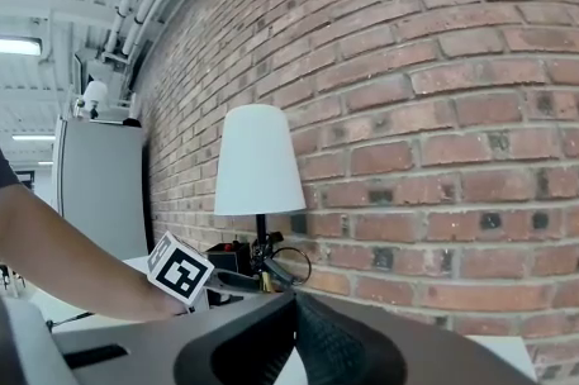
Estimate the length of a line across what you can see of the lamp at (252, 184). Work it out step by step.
True span ~ 13.8 cm
Edges: (216, 181), (301, 188)
Span in the image = sqrt((301 - 216)**2 + (188 - 181)**2) = 85 px
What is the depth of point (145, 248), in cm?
105.1
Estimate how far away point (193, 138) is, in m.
0.703
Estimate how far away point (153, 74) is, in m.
1.193
